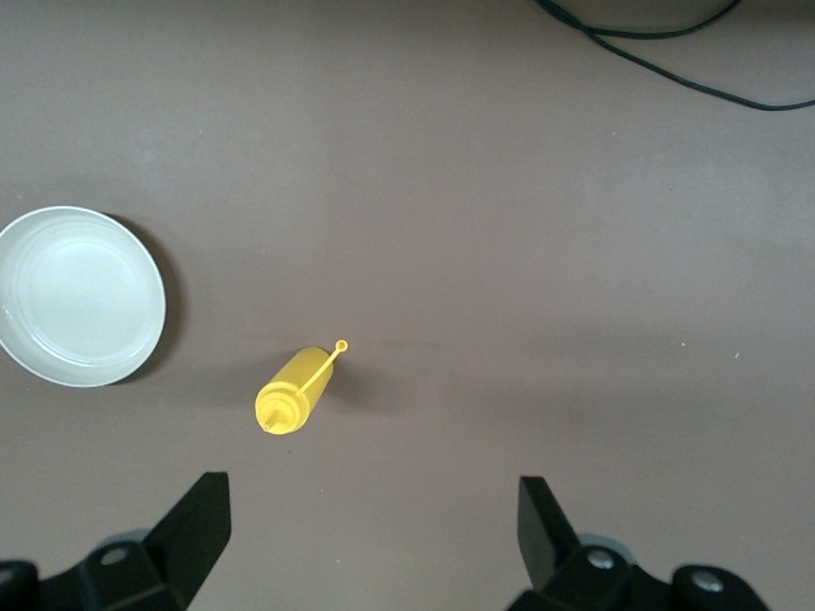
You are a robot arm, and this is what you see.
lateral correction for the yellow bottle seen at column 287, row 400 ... Left.
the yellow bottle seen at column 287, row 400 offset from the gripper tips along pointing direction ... 25.5 cm.
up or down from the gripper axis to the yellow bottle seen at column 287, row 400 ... Down.
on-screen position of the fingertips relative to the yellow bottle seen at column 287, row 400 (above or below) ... Below.
